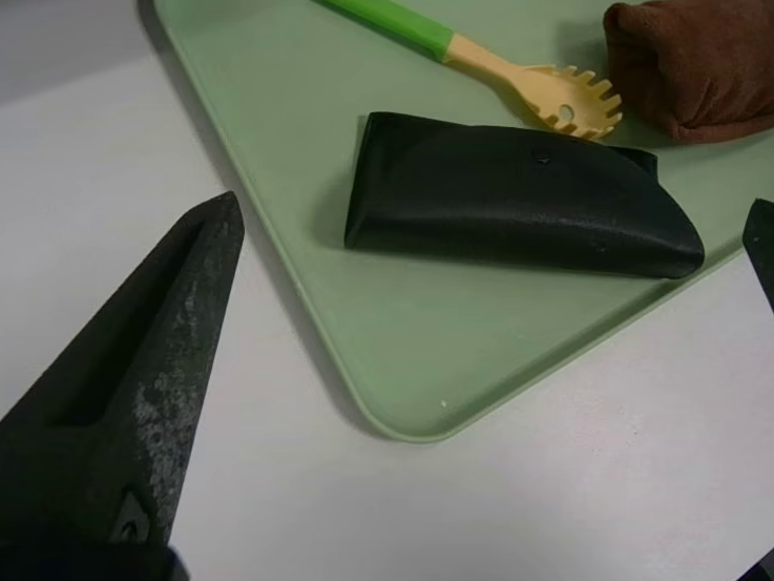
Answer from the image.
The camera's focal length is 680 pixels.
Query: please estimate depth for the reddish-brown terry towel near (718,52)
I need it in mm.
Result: I'd say 338 mm.
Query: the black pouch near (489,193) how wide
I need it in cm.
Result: Somewhere near 6.7 cm.
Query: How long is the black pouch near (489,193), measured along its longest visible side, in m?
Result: Approximately 0.163 m.
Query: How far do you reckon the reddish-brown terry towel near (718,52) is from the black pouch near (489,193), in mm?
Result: Best guess: 140 mm.
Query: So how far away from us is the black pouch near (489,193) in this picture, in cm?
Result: It's 31.1 cm away.
